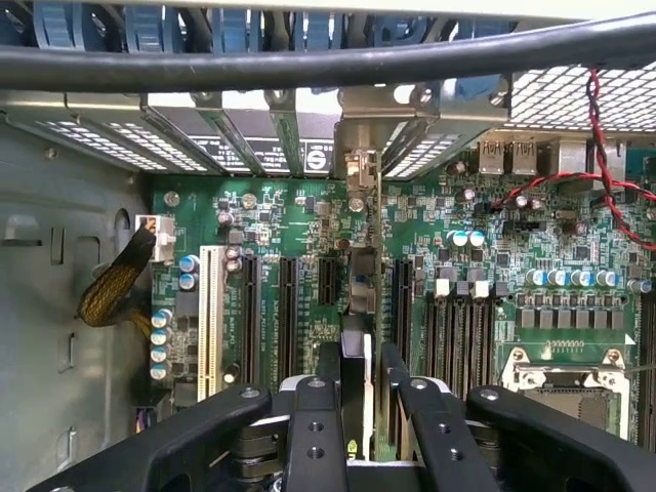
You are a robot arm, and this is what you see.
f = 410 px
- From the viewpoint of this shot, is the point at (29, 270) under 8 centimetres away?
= no
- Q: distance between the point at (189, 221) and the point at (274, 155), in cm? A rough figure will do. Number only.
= 8
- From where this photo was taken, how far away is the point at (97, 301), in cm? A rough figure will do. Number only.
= 15
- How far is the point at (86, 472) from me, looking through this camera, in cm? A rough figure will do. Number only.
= 7
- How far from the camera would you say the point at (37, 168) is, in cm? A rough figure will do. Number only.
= 14
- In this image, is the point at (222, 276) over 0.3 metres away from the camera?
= no
